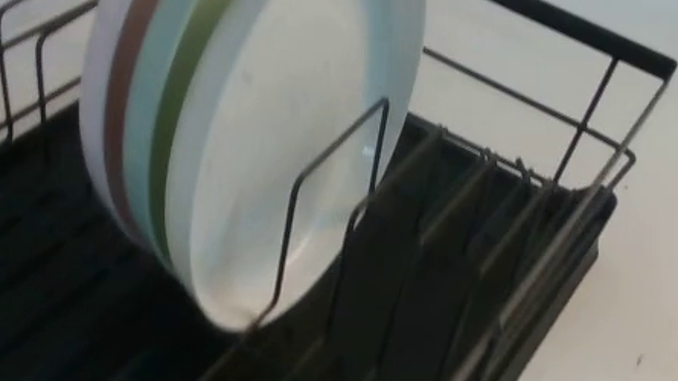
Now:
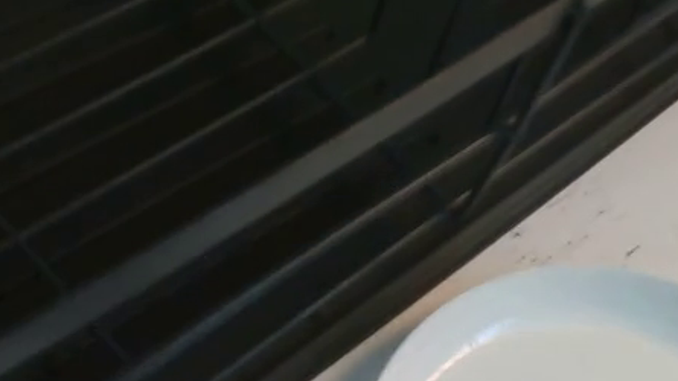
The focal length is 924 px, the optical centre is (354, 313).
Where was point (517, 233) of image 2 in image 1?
out of view
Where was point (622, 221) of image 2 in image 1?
out of view
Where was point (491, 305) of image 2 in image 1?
out of view
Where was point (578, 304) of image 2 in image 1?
out of view
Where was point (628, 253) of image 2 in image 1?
out of view
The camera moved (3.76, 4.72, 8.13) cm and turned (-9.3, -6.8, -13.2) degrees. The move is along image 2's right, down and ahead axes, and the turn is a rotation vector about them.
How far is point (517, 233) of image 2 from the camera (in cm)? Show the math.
Match in image 1: out of view, so can't triangulate
Estimated depth ≈ 36.9 cm
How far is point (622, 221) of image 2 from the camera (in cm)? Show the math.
Match in image 1: out of view, so can't triangulate
Estimated depth ≈ 37.9 cm
